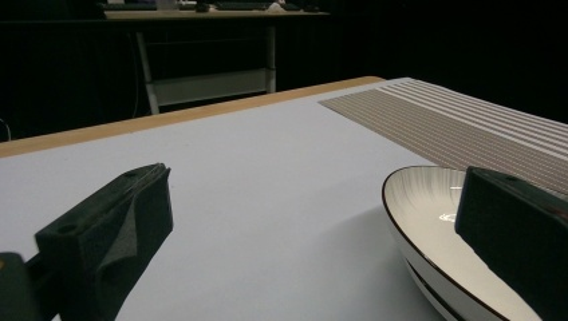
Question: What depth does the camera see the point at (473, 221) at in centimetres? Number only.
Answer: 8.3

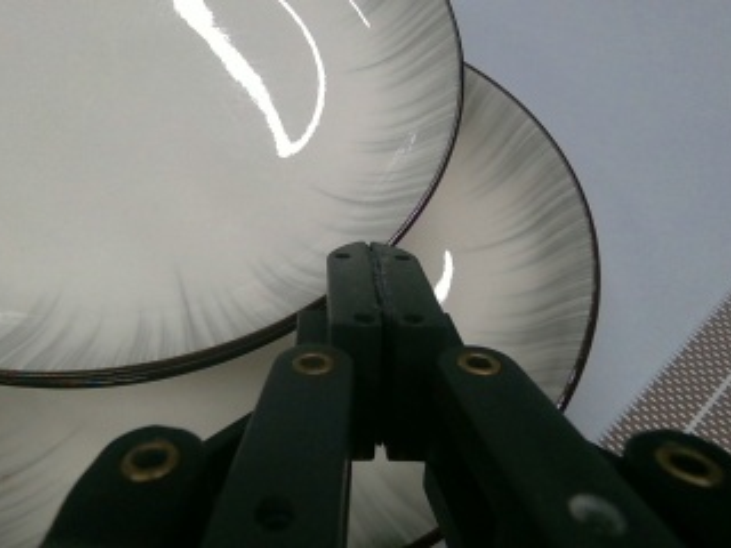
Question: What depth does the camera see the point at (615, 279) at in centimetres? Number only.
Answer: 15.8

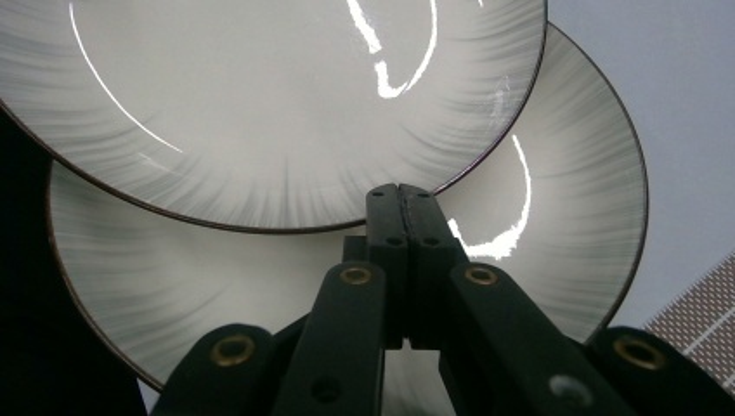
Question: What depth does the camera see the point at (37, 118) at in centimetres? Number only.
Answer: 10.4

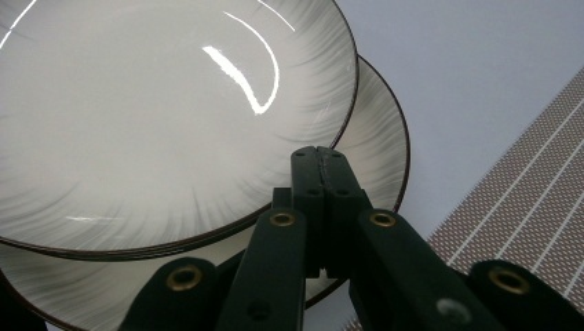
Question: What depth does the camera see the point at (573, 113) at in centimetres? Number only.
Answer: 18.3

